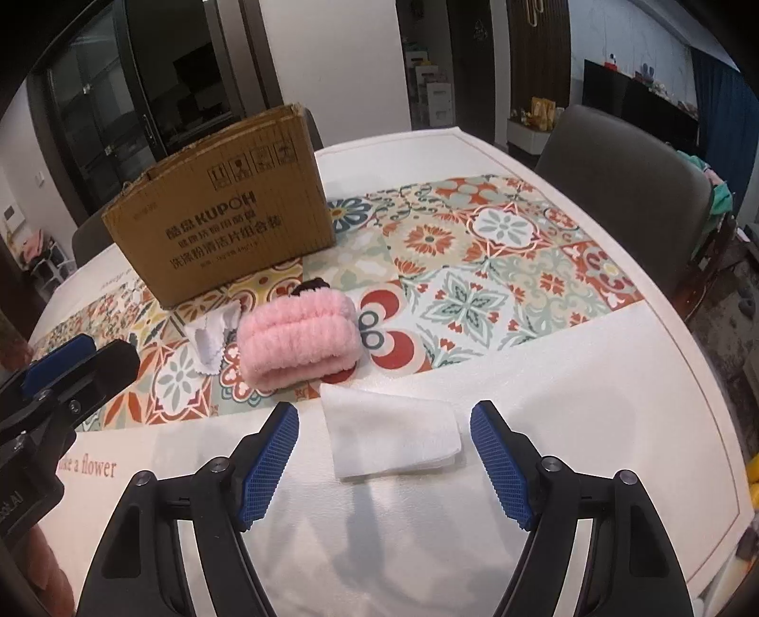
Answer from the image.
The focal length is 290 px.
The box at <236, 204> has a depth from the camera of 0.23 meters.
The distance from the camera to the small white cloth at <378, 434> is 0.17 meters.
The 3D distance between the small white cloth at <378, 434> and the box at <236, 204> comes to 0.23 meters.
